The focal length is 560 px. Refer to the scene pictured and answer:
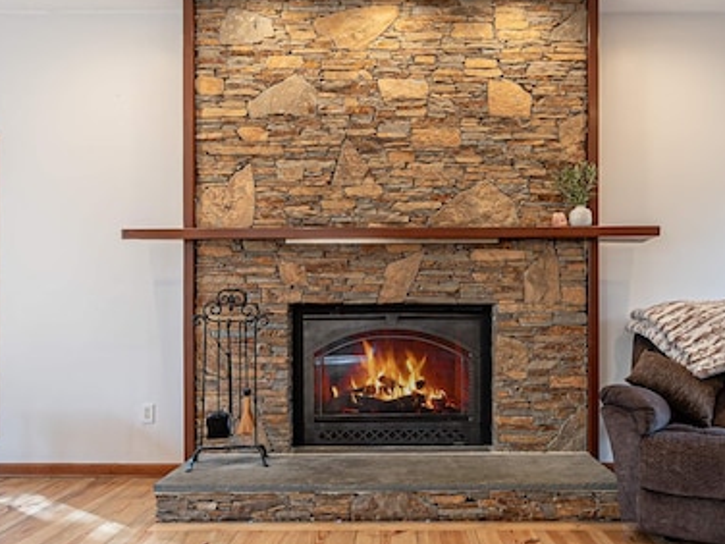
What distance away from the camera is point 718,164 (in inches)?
126

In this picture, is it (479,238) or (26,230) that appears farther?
(26,230)

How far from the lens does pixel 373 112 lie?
10.7 feet

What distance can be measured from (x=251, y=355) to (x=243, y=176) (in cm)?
103

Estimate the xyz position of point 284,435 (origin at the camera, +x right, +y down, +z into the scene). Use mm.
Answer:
(-439, 942, 3189)

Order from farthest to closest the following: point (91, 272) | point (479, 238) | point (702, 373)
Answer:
point (91, 272), point (479, 238), point (702, 373)

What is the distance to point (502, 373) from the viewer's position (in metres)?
3.11

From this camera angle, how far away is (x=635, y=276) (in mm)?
3202

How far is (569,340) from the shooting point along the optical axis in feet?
10.1

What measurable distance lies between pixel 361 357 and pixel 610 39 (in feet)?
7.95

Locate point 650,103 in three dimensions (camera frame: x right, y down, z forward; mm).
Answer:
(1733, -1006, 3259)

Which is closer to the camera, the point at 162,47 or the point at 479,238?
the point at 479,238

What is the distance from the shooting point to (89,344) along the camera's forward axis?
3421 millimetres

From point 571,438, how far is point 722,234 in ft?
4.99

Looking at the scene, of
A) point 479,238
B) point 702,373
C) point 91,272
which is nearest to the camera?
point 702,373

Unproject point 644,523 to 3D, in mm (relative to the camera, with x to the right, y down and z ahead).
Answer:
(1194, 1062, 2194)

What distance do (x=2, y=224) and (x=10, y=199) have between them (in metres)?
0.15

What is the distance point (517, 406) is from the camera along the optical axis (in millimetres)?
3085

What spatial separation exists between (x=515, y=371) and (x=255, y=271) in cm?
160

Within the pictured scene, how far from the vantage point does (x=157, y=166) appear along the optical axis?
136 inches

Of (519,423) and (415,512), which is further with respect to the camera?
(519,423)

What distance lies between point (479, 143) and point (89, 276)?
95.4 inches

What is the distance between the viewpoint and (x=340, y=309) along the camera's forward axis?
129 inches
